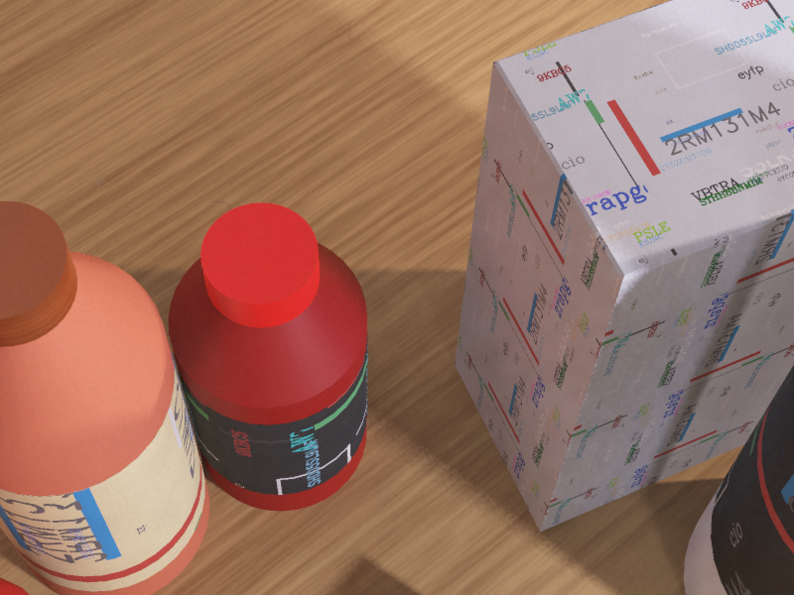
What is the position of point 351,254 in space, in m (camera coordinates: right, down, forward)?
(-0.016, -0.015, 0.498)

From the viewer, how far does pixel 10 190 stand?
0.51 meters

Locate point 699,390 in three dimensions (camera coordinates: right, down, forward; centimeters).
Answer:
(8.4, 2.6, 39.5)

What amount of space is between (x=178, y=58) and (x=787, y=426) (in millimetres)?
294

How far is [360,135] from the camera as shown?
52.2 cm

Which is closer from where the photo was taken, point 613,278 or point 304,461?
point 613,278

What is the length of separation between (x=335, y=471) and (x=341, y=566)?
3.1 centimetres

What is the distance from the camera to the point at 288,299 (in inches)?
14.11

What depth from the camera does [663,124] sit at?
0.33m

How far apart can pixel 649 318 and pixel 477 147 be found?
200 mm

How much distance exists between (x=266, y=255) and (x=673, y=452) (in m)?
0.15

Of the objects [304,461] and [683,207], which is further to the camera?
[304,461]

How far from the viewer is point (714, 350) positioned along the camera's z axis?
1.218ft

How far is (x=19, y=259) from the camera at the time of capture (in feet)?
1.02

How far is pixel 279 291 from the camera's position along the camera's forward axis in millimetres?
358

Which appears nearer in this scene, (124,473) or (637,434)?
(124,473)

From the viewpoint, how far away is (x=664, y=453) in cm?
43.4
